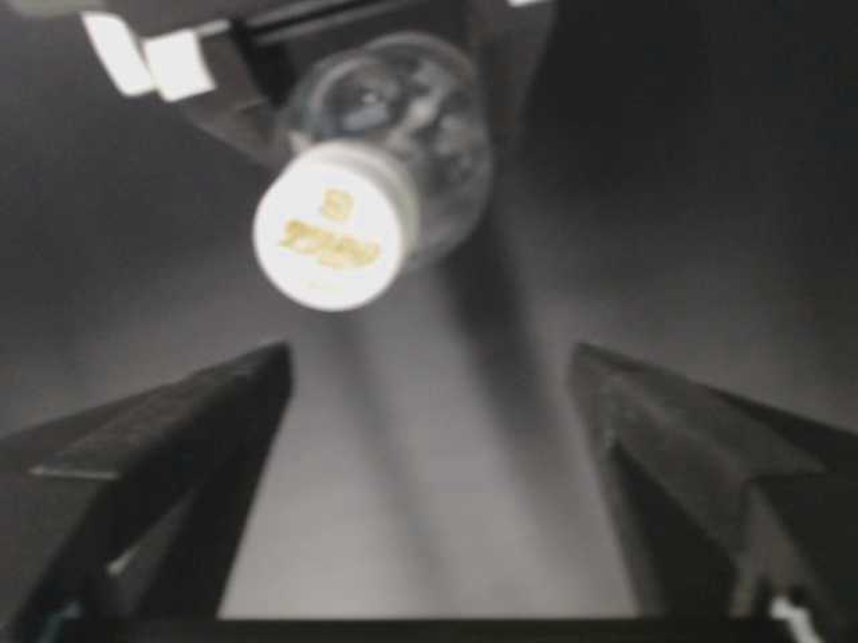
<question>How wide must the gripper open to fit around the white bottle cap? (in mm) Tell me briefly.</question>
<answer>Something like 32 mm.</answer>
